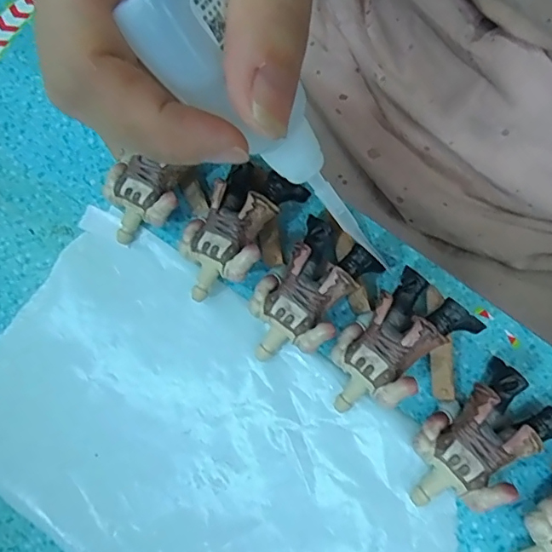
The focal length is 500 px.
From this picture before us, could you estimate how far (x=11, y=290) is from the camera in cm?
21.6

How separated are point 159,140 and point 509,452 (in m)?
0.157

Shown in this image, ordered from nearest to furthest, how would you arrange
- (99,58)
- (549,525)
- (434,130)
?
(99,58), (549,525), (434,130)

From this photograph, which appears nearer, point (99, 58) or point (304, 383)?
point (99, 58)

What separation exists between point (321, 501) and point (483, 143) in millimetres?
234

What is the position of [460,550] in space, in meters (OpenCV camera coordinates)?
(0.070, 0.104, 0.189)

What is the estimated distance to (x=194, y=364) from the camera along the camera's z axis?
0.679ft

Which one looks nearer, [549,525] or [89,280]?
[549,525]

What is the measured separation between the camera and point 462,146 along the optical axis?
318 mm

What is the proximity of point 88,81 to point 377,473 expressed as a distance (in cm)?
16.9

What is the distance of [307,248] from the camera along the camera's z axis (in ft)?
0.637

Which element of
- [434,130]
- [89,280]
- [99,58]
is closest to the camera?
[99,58]

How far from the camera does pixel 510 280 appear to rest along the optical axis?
13.91 inches

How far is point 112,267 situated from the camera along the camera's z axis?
21.7 cm

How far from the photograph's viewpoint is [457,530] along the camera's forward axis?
19.1 centimetres

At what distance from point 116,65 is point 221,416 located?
0.460 feet

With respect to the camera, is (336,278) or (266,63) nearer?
(266,63)

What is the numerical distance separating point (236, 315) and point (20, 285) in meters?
0.096

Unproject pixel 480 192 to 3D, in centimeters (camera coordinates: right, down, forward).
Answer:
(13.9, -5.7, 34.0)

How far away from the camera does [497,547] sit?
0.614 ft

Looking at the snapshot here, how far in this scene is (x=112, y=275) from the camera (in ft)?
0.708

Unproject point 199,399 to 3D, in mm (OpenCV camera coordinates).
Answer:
(-31, 51, 204)

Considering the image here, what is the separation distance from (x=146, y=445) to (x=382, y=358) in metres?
0.099
